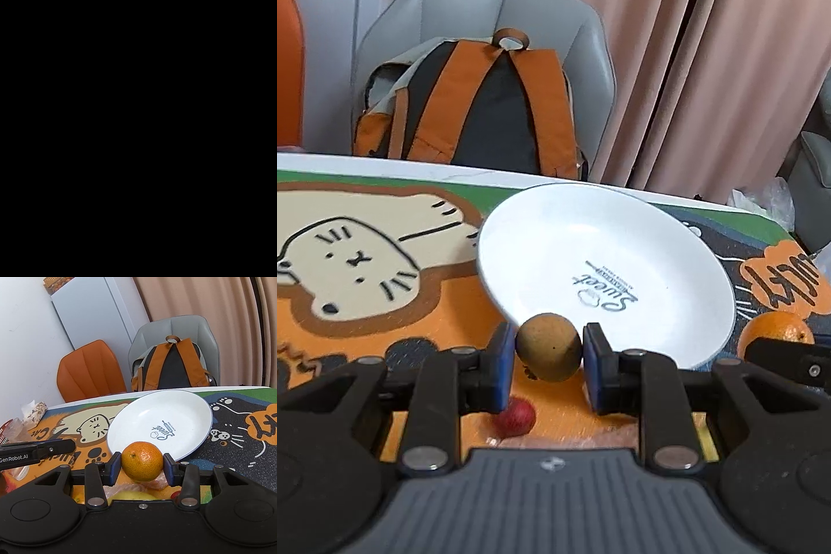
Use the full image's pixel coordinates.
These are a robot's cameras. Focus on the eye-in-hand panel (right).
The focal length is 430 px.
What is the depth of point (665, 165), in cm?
178.1
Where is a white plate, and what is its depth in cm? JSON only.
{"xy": [556, 251], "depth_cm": 36.5}
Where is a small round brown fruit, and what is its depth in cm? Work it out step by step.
Pixel: (547, 345)
Opposite edges: (548, 313), (548, 382)
Size in pixels = 382 - 313 = 69 px
Actual size: about 2.2 cm
Depth = focal length * actual size / size in pixels = 430 * 2.2 / 69 = 13.7 cm
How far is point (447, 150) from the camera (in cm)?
61.1
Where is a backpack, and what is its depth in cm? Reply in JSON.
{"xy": [469, 111], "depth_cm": 63.8}
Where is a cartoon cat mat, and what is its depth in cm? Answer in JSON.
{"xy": [296, 251], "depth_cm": 30.2}
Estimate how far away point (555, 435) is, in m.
0.242
